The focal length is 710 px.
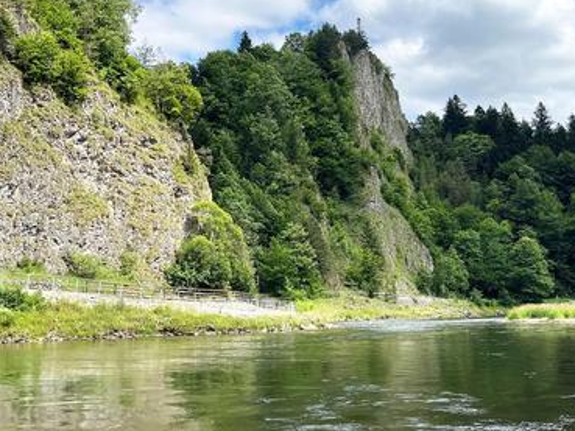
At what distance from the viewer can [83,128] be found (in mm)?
64245

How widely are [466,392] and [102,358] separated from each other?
611 inches

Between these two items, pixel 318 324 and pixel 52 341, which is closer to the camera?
pixel 52 341

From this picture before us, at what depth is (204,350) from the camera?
33557 millimetres

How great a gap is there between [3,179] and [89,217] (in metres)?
8.87

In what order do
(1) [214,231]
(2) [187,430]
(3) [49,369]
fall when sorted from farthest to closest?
(1) [214,231]
(3) [49,369]
(2) [187,430]

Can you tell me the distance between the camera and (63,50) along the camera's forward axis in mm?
64348

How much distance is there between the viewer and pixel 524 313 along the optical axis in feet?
239

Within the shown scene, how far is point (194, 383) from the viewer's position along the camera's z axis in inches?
794

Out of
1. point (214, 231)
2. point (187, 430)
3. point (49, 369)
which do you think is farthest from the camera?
point (214, 231)

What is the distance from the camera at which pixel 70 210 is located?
58.1 metres

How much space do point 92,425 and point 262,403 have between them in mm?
4323

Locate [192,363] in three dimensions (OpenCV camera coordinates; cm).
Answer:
(-357, 551, 2661)

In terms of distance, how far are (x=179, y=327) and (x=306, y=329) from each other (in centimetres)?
1515

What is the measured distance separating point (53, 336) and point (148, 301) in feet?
40.1

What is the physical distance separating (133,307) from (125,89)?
3501 cm

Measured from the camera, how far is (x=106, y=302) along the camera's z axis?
45.7 m

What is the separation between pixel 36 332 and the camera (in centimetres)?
3747

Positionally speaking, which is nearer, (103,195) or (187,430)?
(187,430)

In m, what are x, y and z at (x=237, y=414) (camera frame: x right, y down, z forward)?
(-1.04, 4.08, 14.70)

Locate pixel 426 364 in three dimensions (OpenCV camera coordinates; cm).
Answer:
(488, 527, 2553)

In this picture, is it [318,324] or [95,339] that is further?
[318,324]

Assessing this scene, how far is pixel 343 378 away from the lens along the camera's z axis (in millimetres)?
21180
